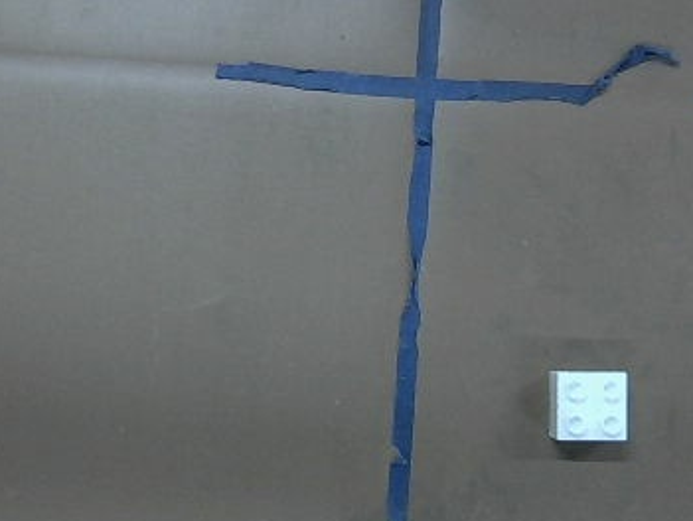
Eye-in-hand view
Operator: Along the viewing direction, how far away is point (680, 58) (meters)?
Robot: It's 0.452 m away.
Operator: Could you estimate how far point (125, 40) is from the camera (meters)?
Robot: 0.461 m or so.
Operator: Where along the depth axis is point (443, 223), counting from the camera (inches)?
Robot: Point (443, 223) sits about 17.6 in away.
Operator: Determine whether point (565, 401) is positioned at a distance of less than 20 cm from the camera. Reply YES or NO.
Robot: NO
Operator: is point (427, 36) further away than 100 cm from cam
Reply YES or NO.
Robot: NO
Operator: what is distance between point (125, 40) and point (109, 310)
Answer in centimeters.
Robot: Looks like 13.4 cm.
